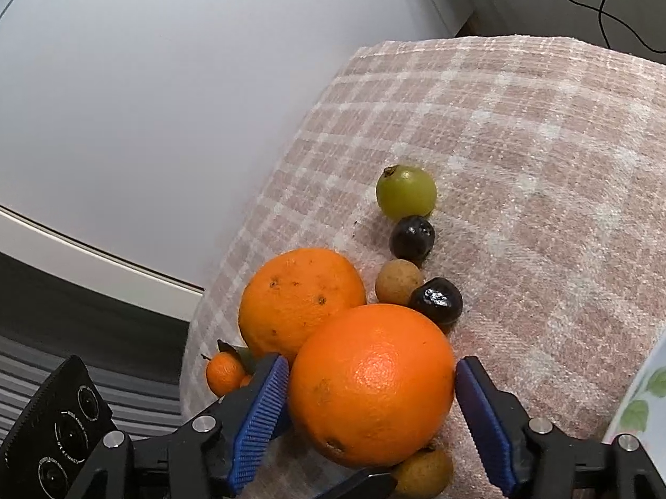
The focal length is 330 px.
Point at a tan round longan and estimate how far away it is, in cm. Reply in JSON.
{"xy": [424, 471], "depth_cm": 11.6}
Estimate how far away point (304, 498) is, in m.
0.168
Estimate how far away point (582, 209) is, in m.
0.131
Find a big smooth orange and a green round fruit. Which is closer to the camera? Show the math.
Big smooth orange: pixel (372, 385), depth ≈ 10.1 cm
Green round fruit: pixel (406, 192), depth ≈ 17.3 cm
Depths: 10.1 < 17.3
Closer: big smooth orange
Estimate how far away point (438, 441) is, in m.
0.138
